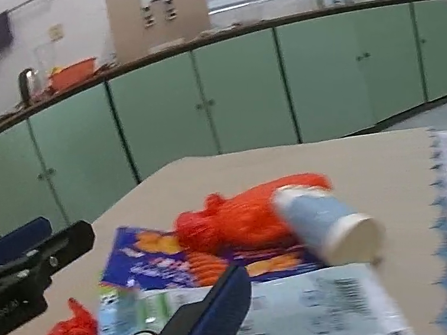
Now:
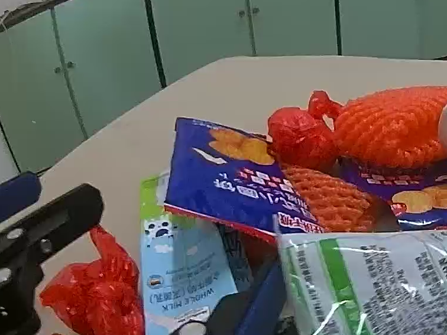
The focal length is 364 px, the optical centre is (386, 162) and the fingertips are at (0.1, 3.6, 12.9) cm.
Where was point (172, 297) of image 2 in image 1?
out of view
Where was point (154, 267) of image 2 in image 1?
[105, 321]
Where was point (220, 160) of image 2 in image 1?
[140, 254]
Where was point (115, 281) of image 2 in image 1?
[82, 328]
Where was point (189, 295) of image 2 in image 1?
[123, 333]
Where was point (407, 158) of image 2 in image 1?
[258, 238]
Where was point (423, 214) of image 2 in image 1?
[259, 276]
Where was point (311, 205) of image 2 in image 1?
[198, 277]
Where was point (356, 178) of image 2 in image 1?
[230, 256]
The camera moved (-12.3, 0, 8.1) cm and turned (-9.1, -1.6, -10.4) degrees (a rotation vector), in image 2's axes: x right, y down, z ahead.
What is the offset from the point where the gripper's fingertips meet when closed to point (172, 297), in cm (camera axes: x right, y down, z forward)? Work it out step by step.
In image 1: out of view, so can't triangulate
Depth by eye ≈ 13.2 cm
Right of the camera ≈ -9.4 cm
Down from the camera ≈ 5.9 cm
Offset = (right, down, depth) - fingertips = (-9.4, 5.9, 13.2) - (0.1, 3.6, 12.9) = (-9.5, 2.3, 0.3) cm
Would closing now pinch that exact spot? no
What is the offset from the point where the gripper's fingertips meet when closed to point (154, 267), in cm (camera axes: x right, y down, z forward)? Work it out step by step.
In image 1: (105, 321)
Lens distortion: too large to triangulate
Depth by eye ≈ 14.5 cm
Right of the camera ≈ -11.3 cm
Down from the camera ≈ 5.1 cm
Offset = (right, down, depth) - fingertips = (-11.3, 5.1, 14.5) - (0.1, 3.6, 12.9) = (-11.4, 1.5, 1.6) cm
Would closing now pinch that exact spot? no
